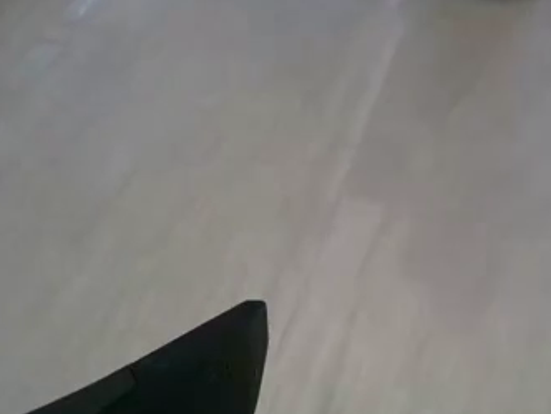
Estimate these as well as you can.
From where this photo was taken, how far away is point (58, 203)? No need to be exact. Looks like 8 inches.
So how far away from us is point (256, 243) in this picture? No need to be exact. That's 7 inches.
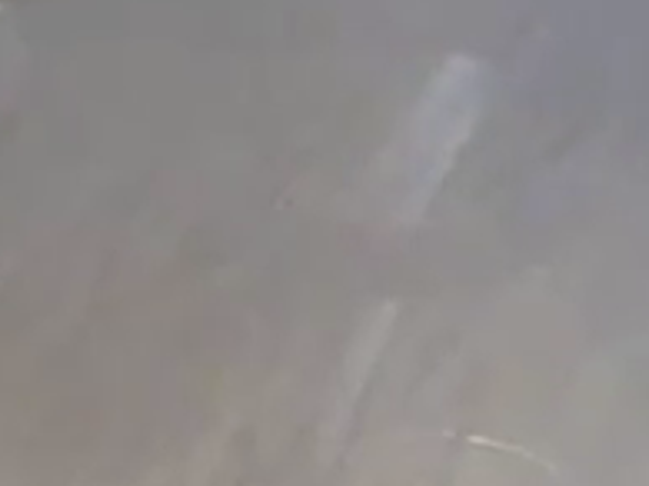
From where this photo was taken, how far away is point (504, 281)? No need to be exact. Looks like 9 inches.
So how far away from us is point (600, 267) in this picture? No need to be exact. That's 9 inches.
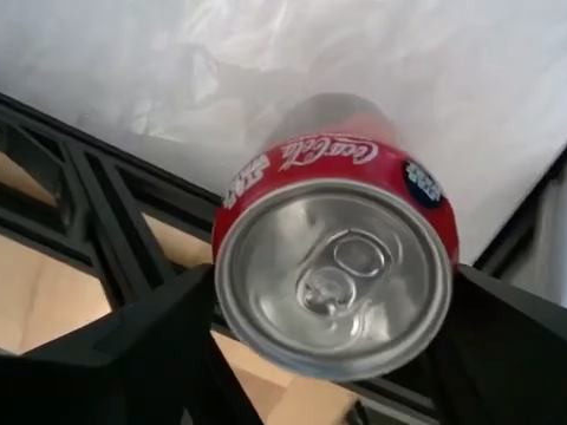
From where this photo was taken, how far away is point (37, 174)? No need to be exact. Looks like 8 inches.
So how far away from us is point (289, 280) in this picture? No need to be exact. That's 4 inches.
